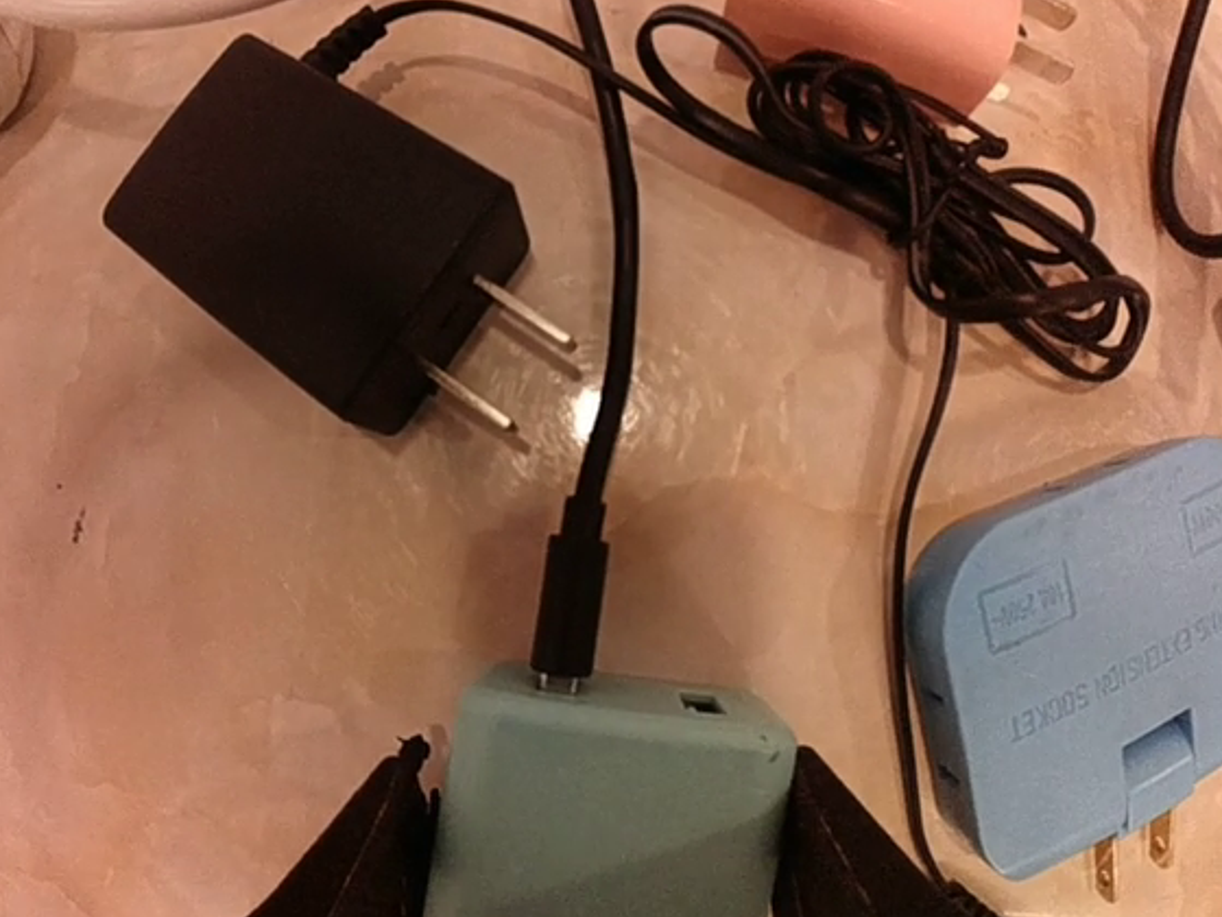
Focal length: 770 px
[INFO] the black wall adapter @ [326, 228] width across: 0.033 m
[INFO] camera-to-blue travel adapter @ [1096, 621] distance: 0.087 m
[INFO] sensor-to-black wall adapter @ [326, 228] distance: 0.088 m
